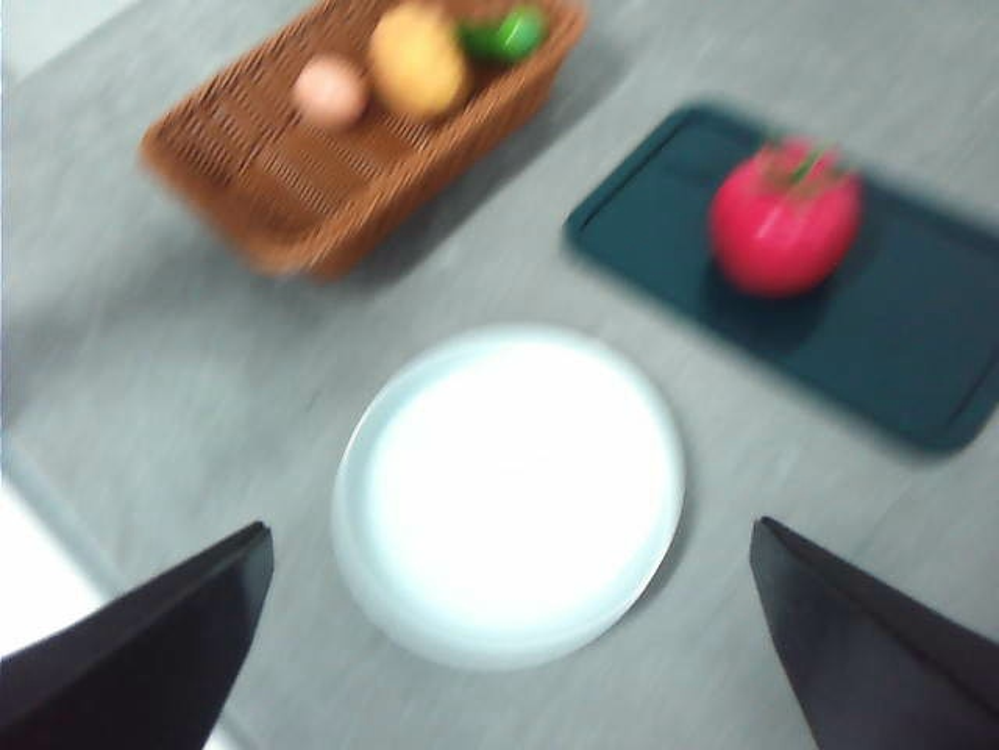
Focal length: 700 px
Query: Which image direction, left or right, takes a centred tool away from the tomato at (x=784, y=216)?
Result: left
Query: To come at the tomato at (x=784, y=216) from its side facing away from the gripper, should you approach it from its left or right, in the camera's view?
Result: right
